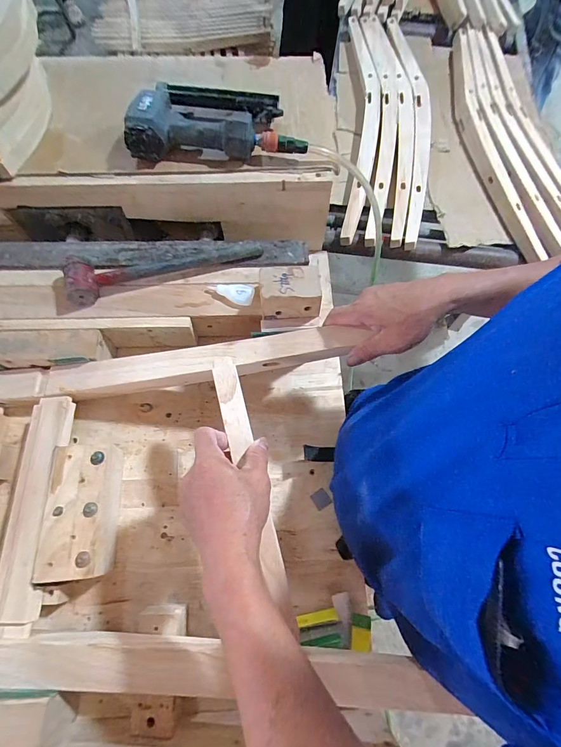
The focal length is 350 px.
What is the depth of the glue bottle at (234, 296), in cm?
58.2
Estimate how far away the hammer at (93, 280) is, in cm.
58.3
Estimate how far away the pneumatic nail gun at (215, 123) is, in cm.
59.8
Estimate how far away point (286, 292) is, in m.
0.452
